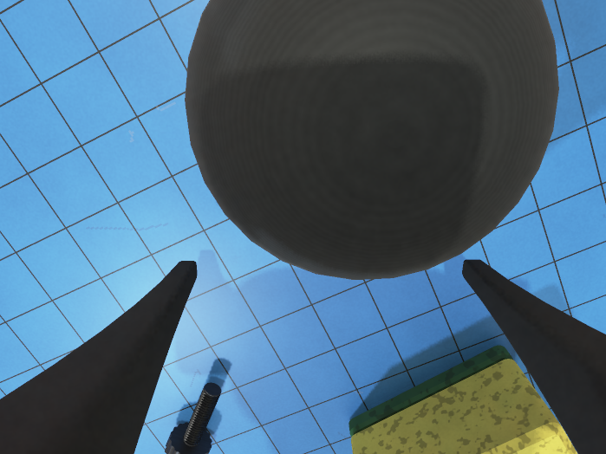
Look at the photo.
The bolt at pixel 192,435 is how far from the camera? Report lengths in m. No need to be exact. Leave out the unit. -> 0.15
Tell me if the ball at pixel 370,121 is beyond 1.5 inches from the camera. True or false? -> true
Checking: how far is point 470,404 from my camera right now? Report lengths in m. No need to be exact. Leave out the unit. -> 0.13
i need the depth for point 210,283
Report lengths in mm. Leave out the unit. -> 138
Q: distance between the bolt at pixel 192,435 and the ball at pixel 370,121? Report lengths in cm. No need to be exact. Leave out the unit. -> 13
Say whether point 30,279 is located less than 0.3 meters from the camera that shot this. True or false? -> true
